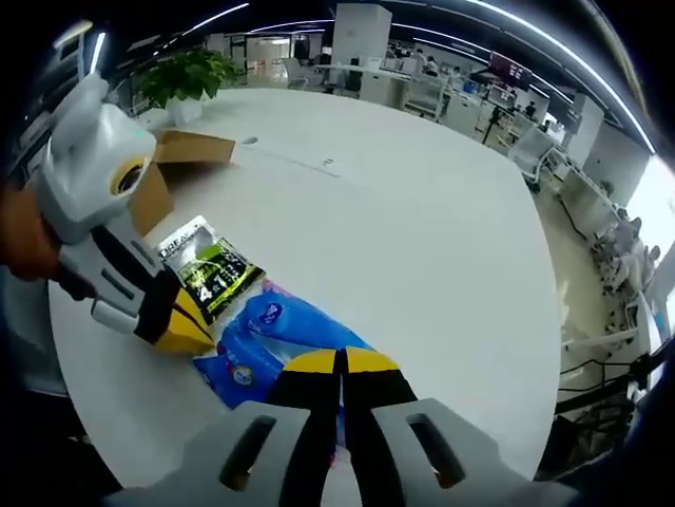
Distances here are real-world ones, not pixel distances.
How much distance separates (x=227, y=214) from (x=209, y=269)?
95mm

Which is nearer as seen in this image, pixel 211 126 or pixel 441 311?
pixel 441 311

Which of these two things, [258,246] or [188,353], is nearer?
[188,353]

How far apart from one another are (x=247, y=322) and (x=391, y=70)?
17.645 ft

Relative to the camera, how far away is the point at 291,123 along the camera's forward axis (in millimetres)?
525

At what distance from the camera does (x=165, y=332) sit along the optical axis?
0.100m

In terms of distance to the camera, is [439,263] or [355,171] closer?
[439,263]

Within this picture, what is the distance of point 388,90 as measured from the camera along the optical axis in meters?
2.317

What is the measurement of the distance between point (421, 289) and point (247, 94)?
1.150 meters

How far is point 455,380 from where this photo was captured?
0.167 metres

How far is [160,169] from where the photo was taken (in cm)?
36.1

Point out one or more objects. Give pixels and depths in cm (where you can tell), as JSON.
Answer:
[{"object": "foil pouch", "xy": [211, 269], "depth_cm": 22.1}, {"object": "potted plant", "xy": [190, 79]}, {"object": "tissue pack", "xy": [264, 338], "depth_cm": 13.0}, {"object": "shoe box", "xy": [169, 164]}]

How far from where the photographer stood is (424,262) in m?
0.257

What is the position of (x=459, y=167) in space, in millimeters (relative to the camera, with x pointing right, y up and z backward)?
(289, 197, -450)

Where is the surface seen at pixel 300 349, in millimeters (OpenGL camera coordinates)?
(-23, -59, -122)

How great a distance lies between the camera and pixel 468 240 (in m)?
0.291

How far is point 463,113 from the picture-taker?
6.572ft

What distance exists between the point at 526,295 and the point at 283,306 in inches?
12.89
